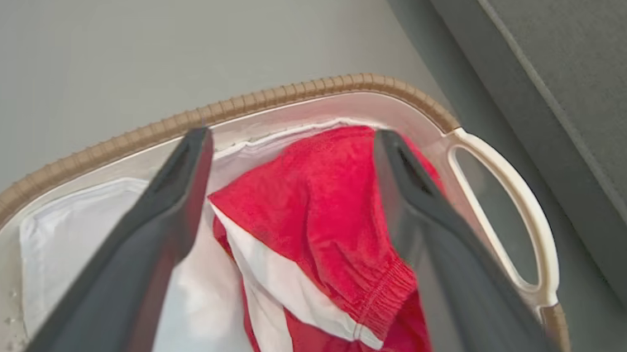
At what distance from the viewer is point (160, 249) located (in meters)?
0.07

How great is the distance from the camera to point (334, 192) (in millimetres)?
239

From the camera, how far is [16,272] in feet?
0.63

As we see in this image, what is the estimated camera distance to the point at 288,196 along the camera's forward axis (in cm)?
24.2

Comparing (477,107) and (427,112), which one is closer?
(427,112)

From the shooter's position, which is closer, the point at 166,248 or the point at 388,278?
the point at 166,248

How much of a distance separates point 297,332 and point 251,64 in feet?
0.81

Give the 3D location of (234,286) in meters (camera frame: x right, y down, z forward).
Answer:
(-0.056, 0.078, 0.298)

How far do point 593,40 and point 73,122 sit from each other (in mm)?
416

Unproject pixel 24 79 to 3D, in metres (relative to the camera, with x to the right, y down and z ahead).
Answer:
(-0.250, -0.082, 0.321)

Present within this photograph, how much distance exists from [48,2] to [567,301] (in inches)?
23.11

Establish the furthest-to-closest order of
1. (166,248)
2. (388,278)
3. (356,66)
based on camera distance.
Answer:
(356,66) > (388,278) > (166,248)

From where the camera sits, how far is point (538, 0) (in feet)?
1.04

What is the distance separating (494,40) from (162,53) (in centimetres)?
31.1

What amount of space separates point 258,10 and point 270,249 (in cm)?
27.4

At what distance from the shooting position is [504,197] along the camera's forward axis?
0.45 meters

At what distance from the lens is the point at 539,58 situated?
338mm

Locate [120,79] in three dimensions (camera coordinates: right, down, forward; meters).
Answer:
(-0.176, -0.087, 0.348)

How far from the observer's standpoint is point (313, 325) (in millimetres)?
282

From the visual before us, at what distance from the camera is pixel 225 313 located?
0.953 feet

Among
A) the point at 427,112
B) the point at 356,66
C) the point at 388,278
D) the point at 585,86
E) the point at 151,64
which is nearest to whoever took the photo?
the point at 388,278

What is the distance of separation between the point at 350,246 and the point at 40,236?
160 mm

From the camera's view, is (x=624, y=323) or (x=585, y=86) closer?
(x=585, y=86)
